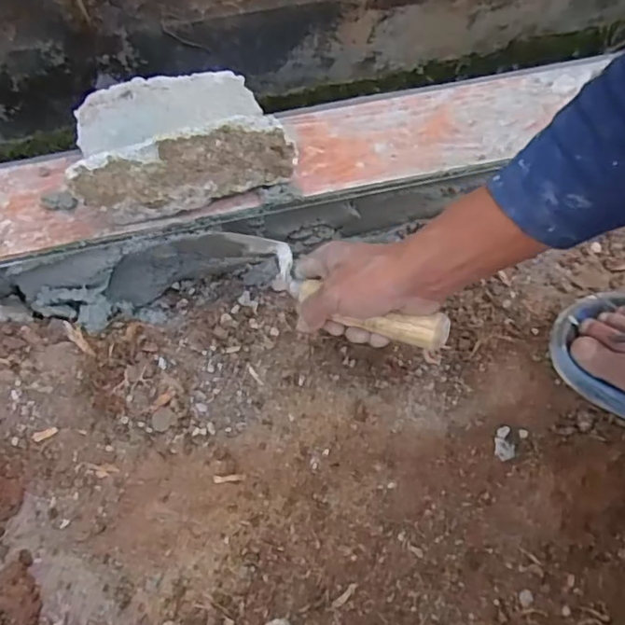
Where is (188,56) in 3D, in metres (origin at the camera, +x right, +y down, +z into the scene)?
(-0.240, -0.498, 1.120)

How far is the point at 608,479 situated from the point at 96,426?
0.445 metres

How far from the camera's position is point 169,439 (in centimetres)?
51.2

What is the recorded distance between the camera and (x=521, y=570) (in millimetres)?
463

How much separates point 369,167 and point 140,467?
345 millimetres

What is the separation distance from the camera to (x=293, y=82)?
1235 millimetres

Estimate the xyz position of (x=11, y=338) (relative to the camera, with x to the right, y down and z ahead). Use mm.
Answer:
(-277, 24, 531)

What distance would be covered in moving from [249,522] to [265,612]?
68 mm

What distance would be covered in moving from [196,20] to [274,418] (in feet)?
2.818

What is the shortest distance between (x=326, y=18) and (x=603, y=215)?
36.79 inches

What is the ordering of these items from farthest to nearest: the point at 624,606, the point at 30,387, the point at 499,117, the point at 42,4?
the point at 42,4
the point at 499,117
the point at 30,387
the point at 624,606

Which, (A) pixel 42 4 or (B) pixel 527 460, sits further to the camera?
(A) pixel 42 4

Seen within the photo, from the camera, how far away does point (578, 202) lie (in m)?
0.352

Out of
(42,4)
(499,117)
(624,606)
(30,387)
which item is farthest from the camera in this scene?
(42,4)

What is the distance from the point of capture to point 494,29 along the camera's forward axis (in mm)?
1248

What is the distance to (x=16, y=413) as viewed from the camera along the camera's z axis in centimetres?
50.7

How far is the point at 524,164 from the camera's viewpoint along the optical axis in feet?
1.194

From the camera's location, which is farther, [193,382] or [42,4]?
[42,4]

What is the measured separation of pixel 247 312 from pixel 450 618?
1.016 feet

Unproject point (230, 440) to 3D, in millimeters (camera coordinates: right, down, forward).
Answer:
(-73, 114, 514)

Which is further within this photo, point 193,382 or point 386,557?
point 193,382

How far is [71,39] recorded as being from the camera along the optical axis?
1.067 metres

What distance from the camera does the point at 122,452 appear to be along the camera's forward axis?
1.653 ft
